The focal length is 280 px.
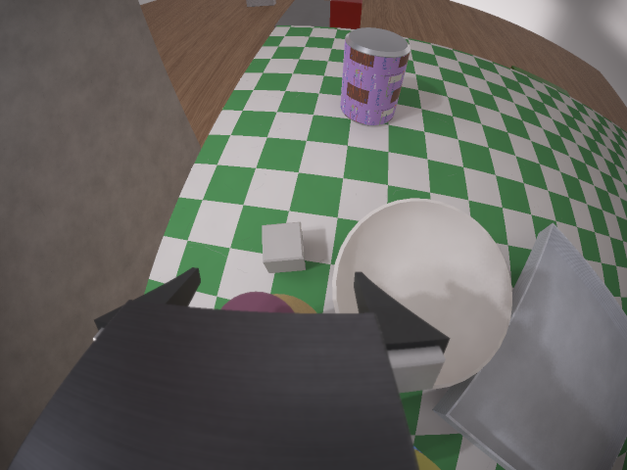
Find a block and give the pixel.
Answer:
[283, 248]

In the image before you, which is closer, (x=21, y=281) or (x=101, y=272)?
(x=21, y=281)

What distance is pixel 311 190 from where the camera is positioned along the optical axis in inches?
11.49

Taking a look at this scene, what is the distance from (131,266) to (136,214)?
0.14 metres

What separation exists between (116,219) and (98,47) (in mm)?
411

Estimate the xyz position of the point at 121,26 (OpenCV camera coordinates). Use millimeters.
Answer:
(-435, -473, 397)

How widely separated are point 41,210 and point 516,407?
29.65 inches

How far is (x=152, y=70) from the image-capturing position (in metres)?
0.56

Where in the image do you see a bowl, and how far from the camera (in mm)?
(432, 277), 245 mm

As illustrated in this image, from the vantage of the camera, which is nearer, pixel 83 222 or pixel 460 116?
pixel 460 116

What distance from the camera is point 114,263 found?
0.57m

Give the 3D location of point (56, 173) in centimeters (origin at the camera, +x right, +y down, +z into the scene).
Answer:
(-49.1, -11.7, 36.0)

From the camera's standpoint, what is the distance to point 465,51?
6.184 feet

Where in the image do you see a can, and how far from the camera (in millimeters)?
[372, 74], 258 millimeters

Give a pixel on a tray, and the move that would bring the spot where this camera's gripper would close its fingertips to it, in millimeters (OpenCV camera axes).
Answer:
(551, 371), offset (271, 131, 89)

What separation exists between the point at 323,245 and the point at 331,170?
9.0 cm

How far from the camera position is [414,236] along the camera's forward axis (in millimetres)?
255

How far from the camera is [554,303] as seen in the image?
227 millimetres

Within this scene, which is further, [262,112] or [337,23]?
[337,23]

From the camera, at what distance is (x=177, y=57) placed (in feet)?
6.09

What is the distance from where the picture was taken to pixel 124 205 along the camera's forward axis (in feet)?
1.94
